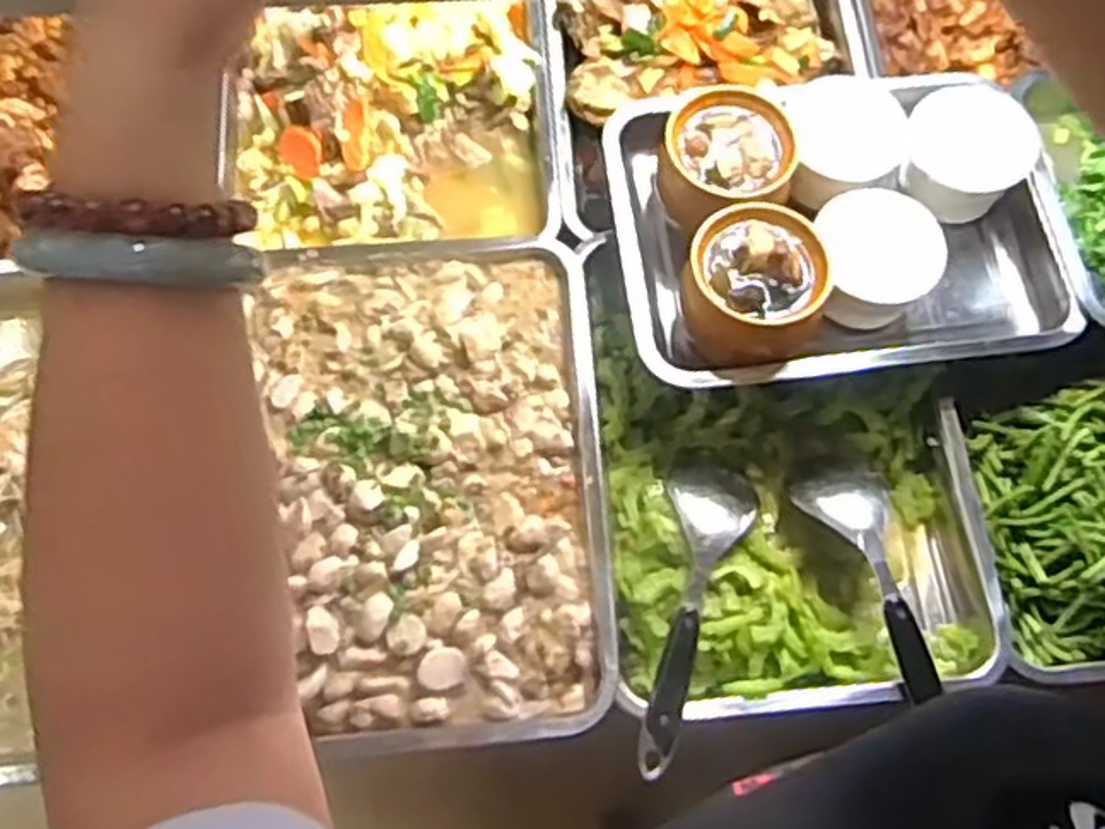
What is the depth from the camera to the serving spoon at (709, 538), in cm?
71.1
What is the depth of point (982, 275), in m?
0.734
